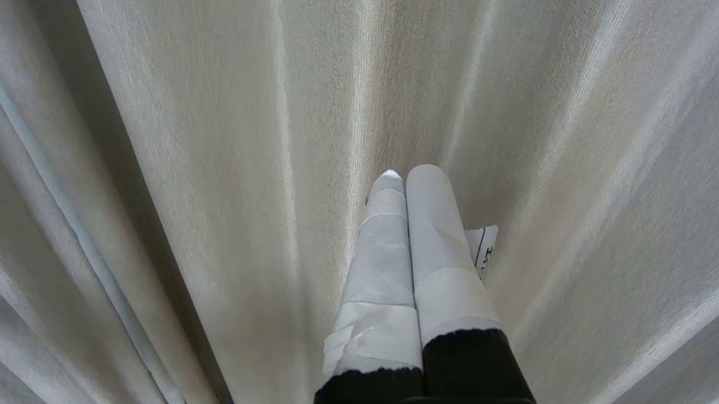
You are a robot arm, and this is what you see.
measured depth of point x=227, y=225:
65.1 cm
estimated depth of point x=175, y=201:
60.3 cm
spatial distance point x=227, y=225 to point x=175, y=201:
8.5 cm
camera-to-point x=507, y=308 distance:
73.3 cm
distance between point x=610, y=292 and point x=156, y=28:
75.0 cm
